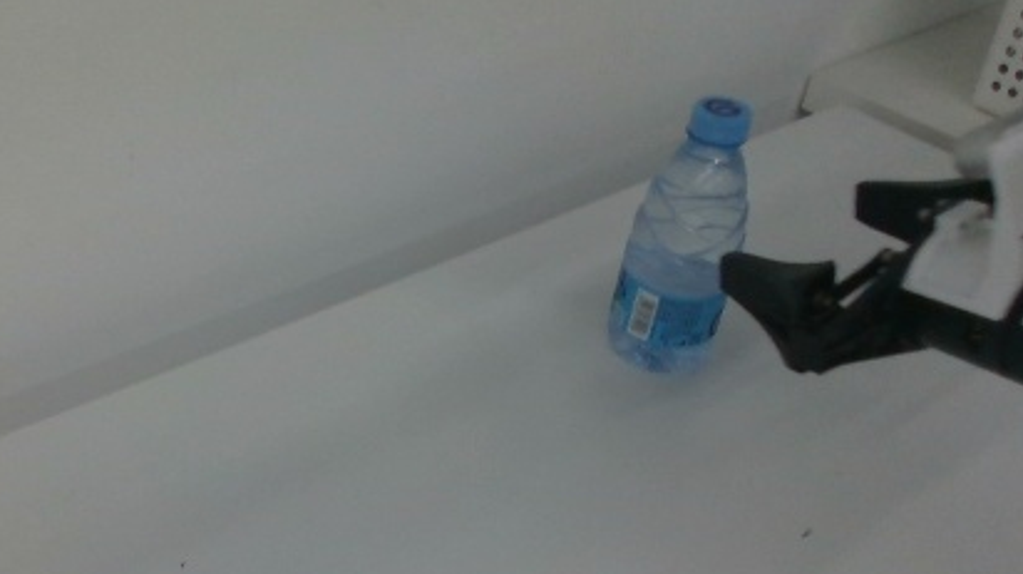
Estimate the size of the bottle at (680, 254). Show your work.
Physical size ~ 16.2 cm
Edges: (648, 367), (726, 98)
Apparent size = sqrt((726 - 648)**2 + (367 - 98)**2) = 280 px
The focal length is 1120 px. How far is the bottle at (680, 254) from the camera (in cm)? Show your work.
Distance from the camera = focal length * physical size / apparent size = 1120 * 16.2 / 280 = 64.8 cm
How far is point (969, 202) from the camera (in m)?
0.488
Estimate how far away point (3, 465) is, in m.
0.619
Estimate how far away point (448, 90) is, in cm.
74.5
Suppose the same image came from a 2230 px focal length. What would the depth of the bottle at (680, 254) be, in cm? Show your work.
Distance from the camera = focal length * physical size / apparent size = 2230 * 16.2 / 280 = 129.0 cm
